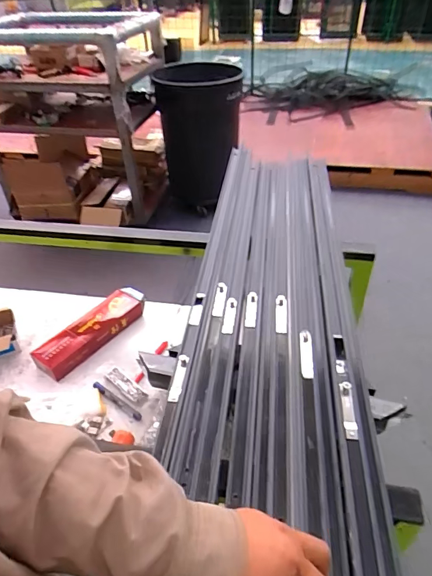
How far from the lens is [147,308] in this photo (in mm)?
1135

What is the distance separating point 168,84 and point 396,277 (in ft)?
5.072

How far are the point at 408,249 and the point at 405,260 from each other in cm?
8.5

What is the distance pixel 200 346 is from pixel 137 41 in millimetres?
2331

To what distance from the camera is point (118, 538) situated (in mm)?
297

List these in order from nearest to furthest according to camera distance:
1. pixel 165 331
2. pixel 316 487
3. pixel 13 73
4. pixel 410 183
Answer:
1. pixel 316 487
2. pixel 165 331
3. pixel 13 73
4. pixel 410 183

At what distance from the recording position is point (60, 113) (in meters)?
2.313

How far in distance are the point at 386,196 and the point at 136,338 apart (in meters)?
2.167

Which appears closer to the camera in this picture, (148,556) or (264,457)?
(148,556)

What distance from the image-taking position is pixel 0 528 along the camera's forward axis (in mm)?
284

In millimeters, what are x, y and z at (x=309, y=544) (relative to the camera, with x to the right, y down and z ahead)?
(82, 225, 353)

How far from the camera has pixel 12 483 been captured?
291mm

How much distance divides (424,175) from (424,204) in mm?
204

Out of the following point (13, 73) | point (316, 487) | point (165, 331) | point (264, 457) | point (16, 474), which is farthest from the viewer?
point (13, 73)

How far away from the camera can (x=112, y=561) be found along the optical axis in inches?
11.60

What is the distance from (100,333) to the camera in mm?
1040

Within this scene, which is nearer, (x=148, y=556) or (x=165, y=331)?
(x=148, y=556)

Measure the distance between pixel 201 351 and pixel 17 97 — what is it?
219.0 cm

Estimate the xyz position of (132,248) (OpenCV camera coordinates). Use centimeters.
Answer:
(-20.4, -9.5, 101.2)

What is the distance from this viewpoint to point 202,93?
219.9 centimetres

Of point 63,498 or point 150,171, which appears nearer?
point 63,498

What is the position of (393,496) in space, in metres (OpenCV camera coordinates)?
(0.216, 0.254, 0.491)

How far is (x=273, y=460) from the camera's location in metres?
0.516
